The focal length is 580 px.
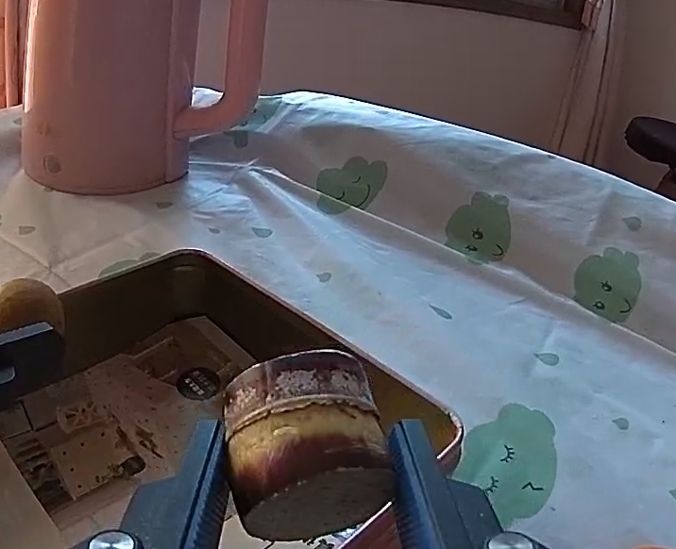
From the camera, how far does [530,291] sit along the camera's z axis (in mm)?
340

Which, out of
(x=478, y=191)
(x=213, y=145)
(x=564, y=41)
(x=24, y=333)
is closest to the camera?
(x=24, y=333)

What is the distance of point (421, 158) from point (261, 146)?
0.409 ft

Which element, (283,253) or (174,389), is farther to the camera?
(283,253)

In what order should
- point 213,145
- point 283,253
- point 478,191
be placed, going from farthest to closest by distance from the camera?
point 213,145, point 478,191, point 283,253

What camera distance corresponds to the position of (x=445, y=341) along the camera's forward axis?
0.286 meters

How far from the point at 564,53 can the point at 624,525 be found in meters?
2.195

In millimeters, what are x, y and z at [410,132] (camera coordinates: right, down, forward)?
(53, -104, 414)

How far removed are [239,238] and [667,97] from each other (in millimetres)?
2331

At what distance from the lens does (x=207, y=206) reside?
0.387 meters

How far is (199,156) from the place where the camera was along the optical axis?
0.458 meters

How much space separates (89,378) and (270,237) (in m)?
0.159

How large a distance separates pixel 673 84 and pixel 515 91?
0.777 m

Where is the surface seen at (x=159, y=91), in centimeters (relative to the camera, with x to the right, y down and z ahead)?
(-12.4, -12.9, 37.8)

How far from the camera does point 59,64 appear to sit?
35.1cm

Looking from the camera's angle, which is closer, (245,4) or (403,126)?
(245,4)

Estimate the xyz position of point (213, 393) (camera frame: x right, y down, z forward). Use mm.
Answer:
(-52, 50, 236)

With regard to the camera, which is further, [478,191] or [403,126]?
[403,126]

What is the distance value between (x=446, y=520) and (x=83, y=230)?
320mm

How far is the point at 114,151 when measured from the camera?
15.00 inches

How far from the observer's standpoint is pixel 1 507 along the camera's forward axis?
16.7 centimetres

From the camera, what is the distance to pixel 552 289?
1.138 ft

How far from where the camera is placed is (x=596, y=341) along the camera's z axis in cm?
30.8
